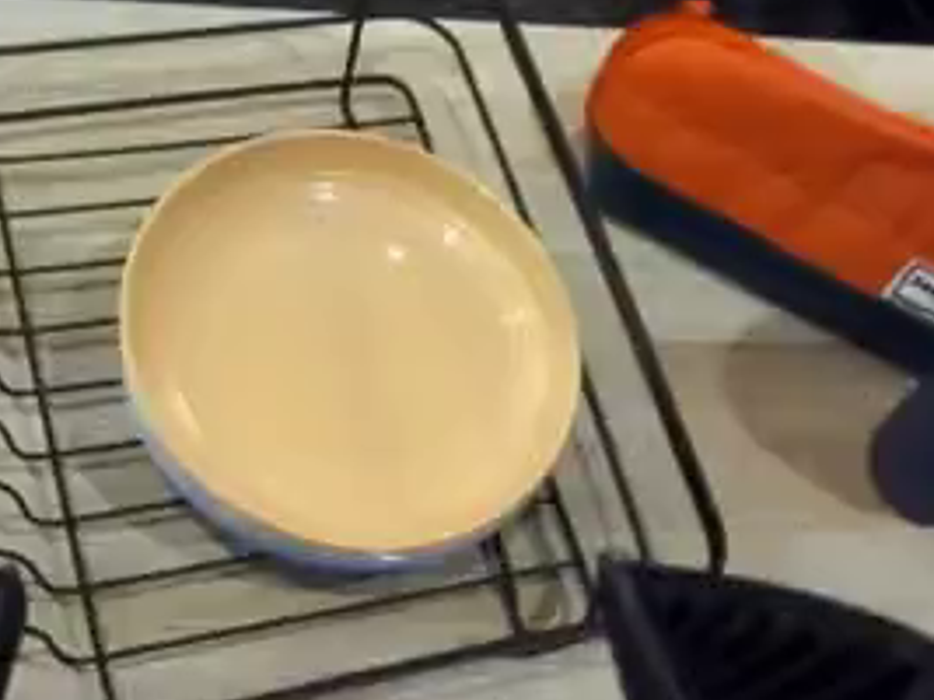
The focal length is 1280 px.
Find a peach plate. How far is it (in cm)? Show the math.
Pixel: (348, 348)
Opposite edges: (122, 377), (573, 321)
Size in pixels = √((573 - 122)² + (377 - 321)²) = 454 px
Physical size ≈ 17.6 cm
Distance = focal length · physical size / size in pixels = 1280 · 17.6 / 454 = 49.6 cm
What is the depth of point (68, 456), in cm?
50.2
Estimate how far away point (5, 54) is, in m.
0.572
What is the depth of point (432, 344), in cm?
50.1
